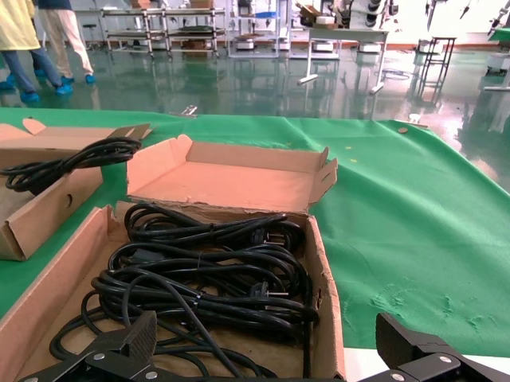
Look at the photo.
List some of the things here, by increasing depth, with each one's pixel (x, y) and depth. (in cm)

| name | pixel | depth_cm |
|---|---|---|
| black power cable | [242, 276] | 29.3 |
| brown cardboard box | [27, 220] | 33.5 |
| black power cable | [34, 177] | 39.8 |
| brown cardboard box | [209, 182] | 45.1 |
| brown cardboard box | [308, 12] | 275.1 |
| black stool | [445, 62] | 356.1 |
| metal shelf rack | [335, 55] | 400.5 |
| metal shelf rack | [209, 15] | 415.5 |
| metal shelf rack | [234, 33] | 437.1 |
| metal shelf rack | [146, 33] | 446.8 |
| brown cardboard box | [198, 44] | 448.7 |
| black stool | [92, 45] | 495.9 |

